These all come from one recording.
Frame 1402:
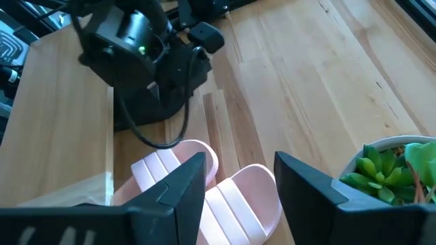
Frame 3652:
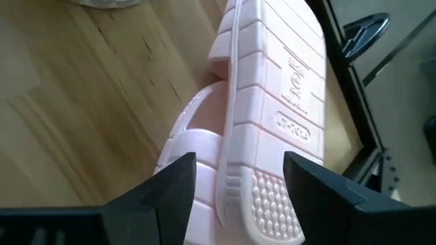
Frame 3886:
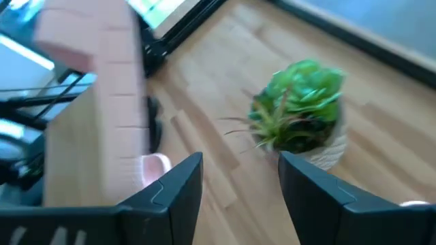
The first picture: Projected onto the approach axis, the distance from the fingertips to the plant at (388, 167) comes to 7cm.
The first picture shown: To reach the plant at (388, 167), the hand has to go right.
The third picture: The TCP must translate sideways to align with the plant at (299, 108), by 8cm right.
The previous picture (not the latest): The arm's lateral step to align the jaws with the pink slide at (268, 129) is 2cm right.
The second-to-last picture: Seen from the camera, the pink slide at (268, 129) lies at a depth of 14cm.
